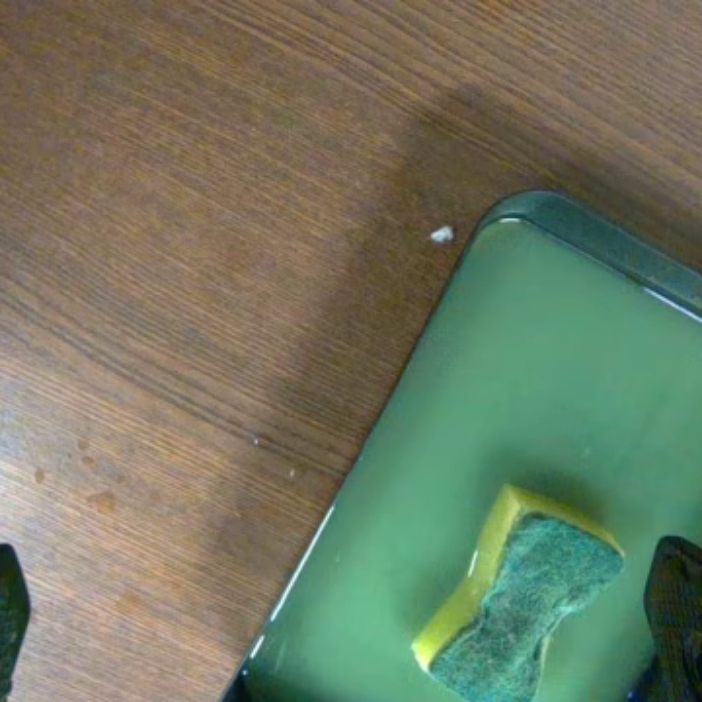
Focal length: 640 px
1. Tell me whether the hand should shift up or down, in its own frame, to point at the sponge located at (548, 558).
down
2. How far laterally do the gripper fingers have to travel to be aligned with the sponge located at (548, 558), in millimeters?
right by 89
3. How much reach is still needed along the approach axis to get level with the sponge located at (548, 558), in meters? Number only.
0.132
